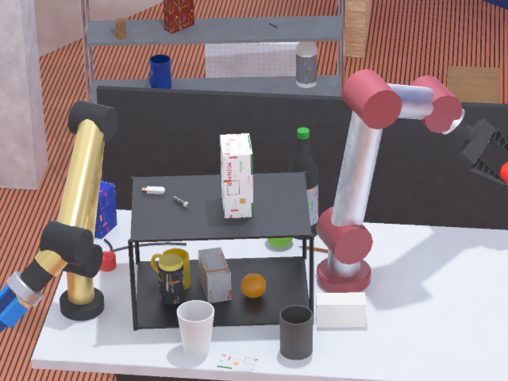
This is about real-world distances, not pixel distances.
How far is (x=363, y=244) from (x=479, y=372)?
43.9 cm

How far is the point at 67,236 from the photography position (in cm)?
391.0

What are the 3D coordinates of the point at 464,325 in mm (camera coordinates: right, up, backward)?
(500, -319, -4292)

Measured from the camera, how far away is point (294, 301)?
4.373m

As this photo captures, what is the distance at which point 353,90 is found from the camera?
4198 millimetres

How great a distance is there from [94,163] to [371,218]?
112.5 cm

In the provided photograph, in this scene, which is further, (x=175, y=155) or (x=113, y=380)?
(x=113, y=380)

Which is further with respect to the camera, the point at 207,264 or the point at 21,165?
the point at 21,165

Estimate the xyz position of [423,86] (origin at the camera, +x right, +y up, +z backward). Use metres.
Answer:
(0.412, 0.254, -4.397)

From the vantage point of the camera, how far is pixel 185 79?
19.769 ft

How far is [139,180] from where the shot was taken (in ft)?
14.390

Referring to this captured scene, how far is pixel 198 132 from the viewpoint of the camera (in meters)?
4.895

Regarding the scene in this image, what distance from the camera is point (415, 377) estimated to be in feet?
13.527

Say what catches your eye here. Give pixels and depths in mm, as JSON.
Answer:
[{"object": "mug", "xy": [296, 332], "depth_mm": 4142}]

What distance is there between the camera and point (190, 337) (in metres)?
4.169

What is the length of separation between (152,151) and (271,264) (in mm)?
614

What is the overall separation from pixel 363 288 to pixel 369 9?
3.071m

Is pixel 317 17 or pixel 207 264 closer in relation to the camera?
pixel 207 264
